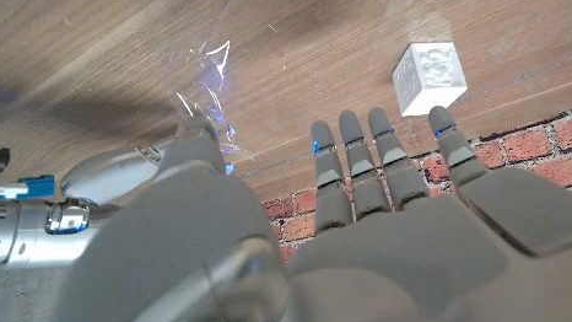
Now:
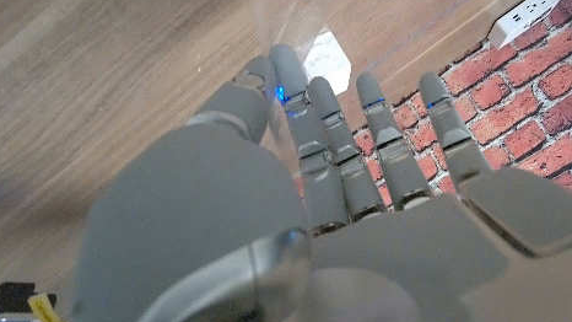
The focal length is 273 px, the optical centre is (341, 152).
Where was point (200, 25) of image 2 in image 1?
[294, 28]
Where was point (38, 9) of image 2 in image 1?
out of view
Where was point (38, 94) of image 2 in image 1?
[147, 62]
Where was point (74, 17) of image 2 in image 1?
[183, 5]
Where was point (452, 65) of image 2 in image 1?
[569, 114]
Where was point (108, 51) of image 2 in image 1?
[207, 37]
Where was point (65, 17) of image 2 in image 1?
[176, 4]
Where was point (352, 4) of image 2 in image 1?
[463, 31]
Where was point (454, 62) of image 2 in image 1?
out of view
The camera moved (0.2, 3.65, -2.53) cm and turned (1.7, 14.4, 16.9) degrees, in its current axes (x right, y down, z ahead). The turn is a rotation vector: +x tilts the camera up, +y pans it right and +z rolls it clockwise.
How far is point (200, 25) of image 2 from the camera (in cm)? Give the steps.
Same point in image 1: (294, 28)
Lens distortion: small, but non-square pixels can throw off triangulation
Depth ≈ 24.2 cm
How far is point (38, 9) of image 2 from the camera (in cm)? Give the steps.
Same point in image 1: out of view, so can't triangulate
Depth ≈ 17.2 cm
